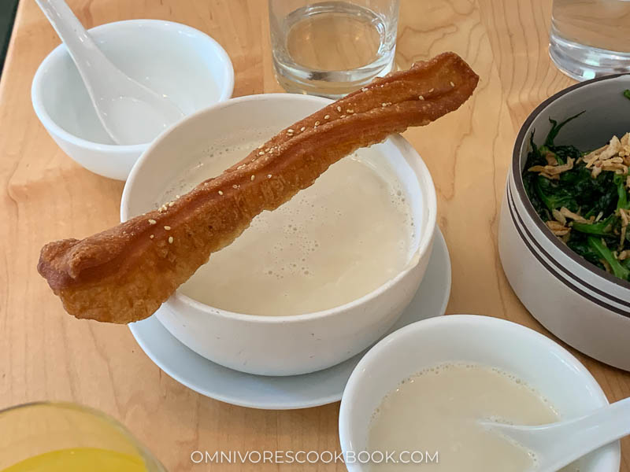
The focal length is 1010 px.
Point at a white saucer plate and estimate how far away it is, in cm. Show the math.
Position in the image: (290, 385)
Opposite edges: (176, 380), (446, 307)
Span in the image = sqrt((446 - 176)^2 + (380 - 307)^2) = 280 px
Real span ≈ 13.6 cm
Distance from the camera = focal length * real span / span in the image = 1010 * 13.6 / 280 = 49.1 cm
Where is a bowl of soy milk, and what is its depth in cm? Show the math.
Position in the image: (295, 245)
Opposite edges: (132, 171), (411, 296)
Span in the image = sqrt((411 - 132)^2 + (296 - 171)^2) = 306 px
Real span ≈ 15.7 cm
Distance from the camera = focal length * real span / span in the image = 1010 * 15.7 / 306 = 51.8 cm
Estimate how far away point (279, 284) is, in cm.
50.9
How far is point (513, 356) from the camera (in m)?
0.471
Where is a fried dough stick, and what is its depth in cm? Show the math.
Position in the image: (242, 194)
Opposite edges: (62, 301), (465, 65)
Span in the image = sqrt((465 - 62)^2 + (301 - 65)^2) = 467 px
Real span ≈ 22.3 cm
Distance from the camera = focal length * real span / span in the image = 1010 * 22.3 / 467 = 48.2 cm
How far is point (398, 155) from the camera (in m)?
0.536
